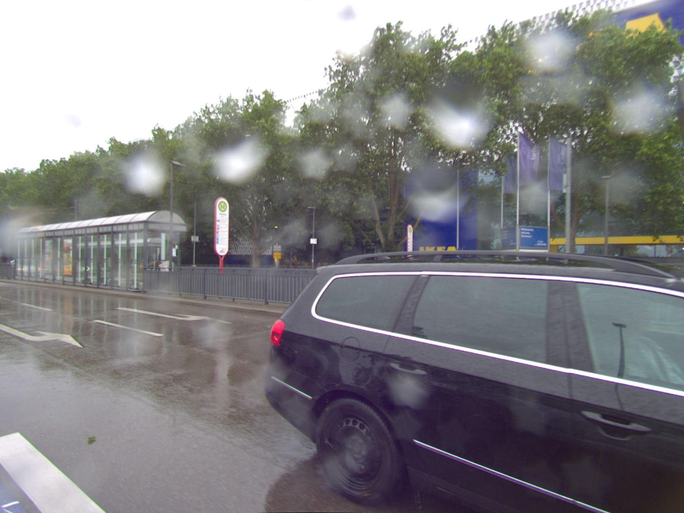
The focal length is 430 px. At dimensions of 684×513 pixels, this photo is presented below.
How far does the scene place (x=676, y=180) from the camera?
27.8 m

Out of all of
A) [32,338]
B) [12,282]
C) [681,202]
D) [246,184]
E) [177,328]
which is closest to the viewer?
[32,338]

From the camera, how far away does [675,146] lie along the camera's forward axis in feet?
89.9

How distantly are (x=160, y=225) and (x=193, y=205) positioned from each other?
35761 mm

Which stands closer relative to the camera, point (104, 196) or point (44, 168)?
point (104, 196)

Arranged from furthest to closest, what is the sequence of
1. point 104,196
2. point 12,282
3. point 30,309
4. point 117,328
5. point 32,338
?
point 104,196, point 12,282, point 30,309, point 117,328, point 32,338

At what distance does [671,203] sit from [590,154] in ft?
18.4

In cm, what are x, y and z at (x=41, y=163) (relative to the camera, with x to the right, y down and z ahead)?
(-4412, -1326, 5963)

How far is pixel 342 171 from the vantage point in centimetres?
3321

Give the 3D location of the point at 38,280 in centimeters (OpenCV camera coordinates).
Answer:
(-1703, 131, 2283)

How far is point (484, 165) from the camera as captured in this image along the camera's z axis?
2848cm

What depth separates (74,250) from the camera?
64.7 ft

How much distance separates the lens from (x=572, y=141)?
7242mm

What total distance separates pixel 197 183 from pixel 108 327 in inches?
1374

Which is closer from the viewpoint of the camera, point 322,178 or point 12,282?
point 12,282

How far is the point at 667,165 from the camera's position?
1093 inches

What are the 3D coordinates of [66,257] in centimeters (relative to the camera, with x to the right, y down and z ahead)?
(-1350, 3, 2005)

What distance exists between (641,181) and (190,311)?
28.8 metres

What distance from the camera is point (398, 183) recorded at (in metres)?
36.8

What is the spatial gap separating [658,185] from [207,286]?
2964 centimetres

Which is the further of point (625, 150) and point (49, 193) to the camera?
point (49, 193)

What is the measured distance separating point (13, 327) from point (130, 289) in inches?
335

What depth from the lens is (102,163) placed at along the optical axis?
59566 millimetres
